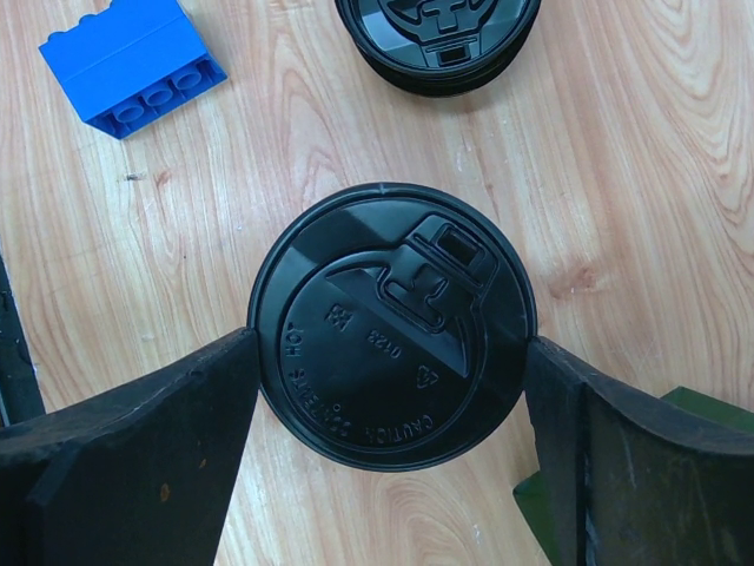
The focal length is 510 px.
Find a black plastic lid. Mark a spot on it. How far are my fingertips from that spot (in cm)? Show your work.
Where the fingertips would meet: at (390, 341), depth ≈ 14.9 cm
Black plastic lid: at (392, 315), depth ≈ 14.6 cm
Ahead = object depth - fingertip depth = 14.6 - 14.9 = -0.3 cm
Right of the fingertips ≈ 0.1 cm
Down from the fingertips ≈ -0.8 cm
Straight-line distance = √(ahead² + right² + down²) = √((-0.3)² + 0.1² + (-0.8)²) = 0.9 cm
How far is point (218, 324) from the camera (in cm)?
26.0
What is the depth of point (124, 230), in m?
0.26
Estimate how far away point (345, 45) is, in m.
0.26
